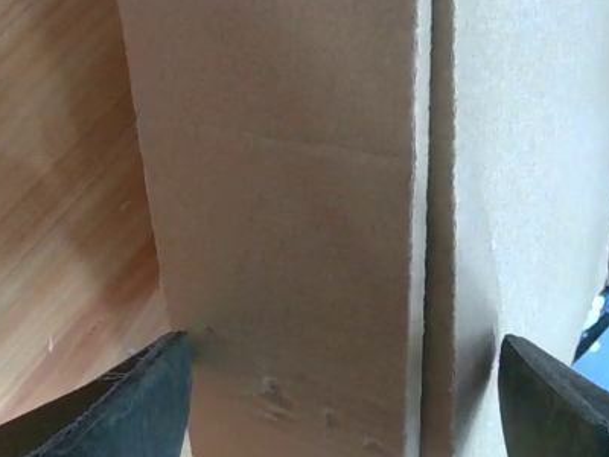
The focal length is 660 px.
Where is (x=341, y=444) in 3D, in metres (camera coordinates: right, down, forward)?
(0.008, 0.045, 0.134)

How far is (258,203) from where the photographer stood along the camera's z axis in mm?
124

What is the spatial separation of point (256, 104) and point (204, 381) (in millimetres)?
67

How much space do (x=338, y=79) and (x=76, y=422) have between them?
2.56 inches

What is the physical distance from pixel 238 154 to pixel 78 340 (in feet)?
0.289

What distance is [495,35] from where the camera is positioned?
123 millimetres

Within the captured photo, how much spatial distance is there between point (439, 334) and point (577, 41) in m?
0.116

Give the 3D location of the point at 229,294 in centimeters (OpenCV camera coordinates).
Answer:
(-1.5, 1.4, 13.6)

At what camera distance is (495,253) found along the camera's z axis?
14.0cm

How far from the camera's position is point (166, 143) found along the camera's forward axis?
13.1cm

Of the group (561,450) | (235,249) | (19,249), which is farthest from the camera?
(19,249)

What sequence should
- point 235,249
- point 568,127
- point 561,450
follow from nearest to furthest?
1. point 561,450
2. point 235,249
3. point 568,127

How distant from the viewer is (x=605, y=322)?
480 millimetres

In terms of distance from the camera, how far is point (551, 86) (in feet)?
0.560

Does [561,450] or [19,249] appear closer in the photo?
[561,450]

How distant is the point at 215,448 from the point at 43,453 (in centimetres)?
8.1

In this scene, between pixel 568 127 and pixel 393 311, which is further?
pixel 568 127

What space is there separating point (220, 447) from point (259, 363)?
31mm

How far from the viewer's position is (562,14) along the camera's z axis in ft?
0.562

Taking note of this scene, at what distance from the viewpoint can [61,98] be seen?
163mm

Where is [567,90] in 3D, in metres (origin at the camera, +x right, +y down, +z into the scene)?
(0.076, -0.040, 0.186)

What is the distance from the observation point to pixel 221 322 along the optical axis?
0.458 feet

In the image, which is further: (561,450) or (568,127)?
(568,127)
